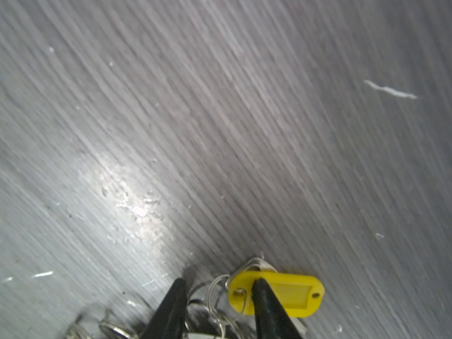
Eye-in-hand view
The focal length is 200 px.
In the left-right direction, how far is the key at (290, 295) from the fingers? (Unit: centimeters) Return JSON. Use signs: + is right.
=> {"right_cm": 3.6}
